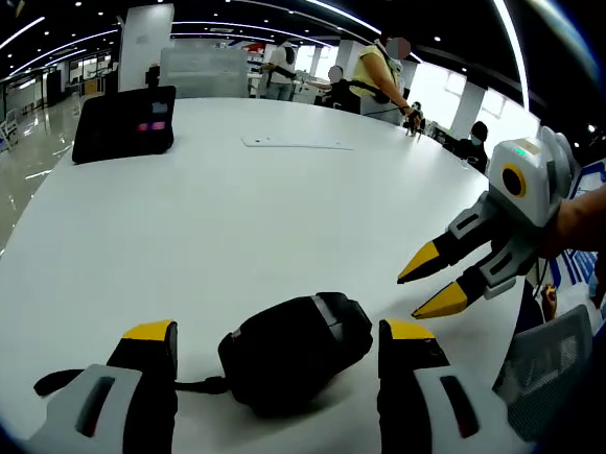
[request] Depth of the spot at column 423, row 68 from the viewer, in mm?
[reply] 3961 millimeters
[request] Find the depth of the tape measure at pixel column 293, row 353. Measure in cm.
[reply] 8.6 centimeters
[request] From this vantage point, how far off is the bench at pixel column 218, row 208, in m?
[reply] 0.266 meters
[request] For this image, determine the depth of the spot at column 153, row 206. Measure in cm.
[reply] 23.7 centimeters
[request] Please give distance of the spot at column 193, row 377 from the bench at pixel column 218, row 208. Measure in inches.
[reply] 8.0 inches
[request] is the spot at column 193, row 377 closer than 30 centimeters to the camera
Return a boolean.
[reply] true
